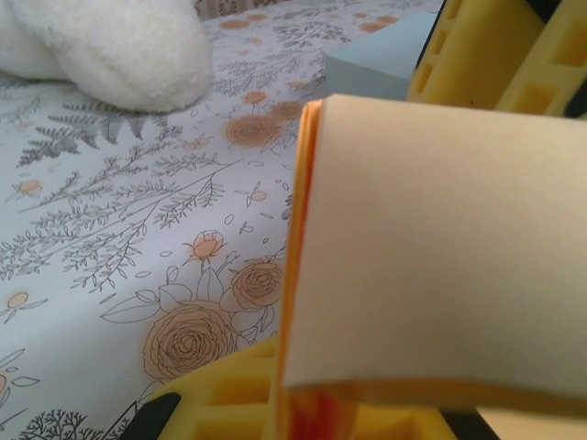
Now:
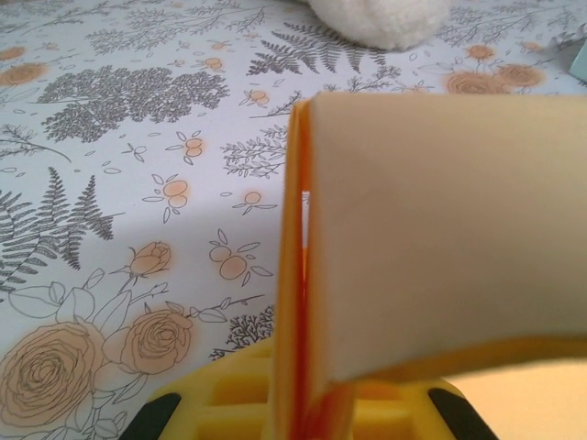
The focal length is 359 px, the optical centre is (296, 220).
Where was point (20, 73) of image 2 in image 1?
out of view
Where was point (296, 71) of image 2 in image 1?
[75, 151]
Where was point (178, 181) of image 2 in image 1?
out of view
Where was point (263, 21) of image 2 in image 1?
[39, 108]
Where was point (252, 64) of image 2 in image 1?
[24, 154]
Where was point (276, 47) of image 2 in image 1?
[53, 131]
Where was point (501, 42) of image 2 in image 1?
[272, 85]
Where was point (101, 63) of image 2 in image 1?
out of view
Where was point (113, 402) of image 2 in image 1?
out of view
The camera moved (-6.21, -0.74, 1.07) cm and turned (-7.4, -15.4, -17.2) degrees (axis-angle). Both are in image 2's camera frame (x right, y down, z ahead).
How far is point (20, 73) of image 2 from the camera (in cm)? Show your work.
In image 1: out of view, so can't triangulate
Depth ~ 26.6 cm
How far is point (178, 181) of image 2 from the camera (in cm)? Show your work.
In image 1: out of view, so can't triangulate
Depth ~ 19.6 cm
